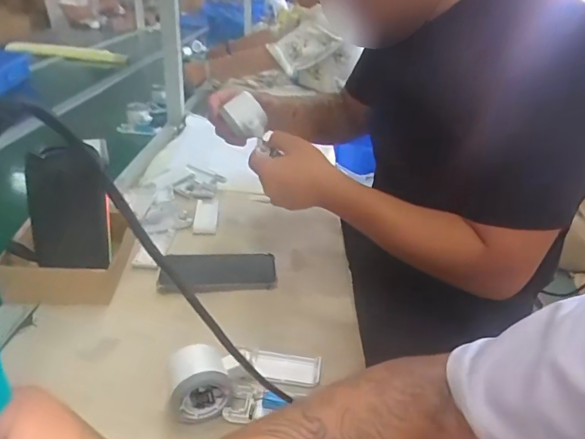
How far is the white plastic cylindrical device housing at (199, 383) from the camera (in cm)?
45.5
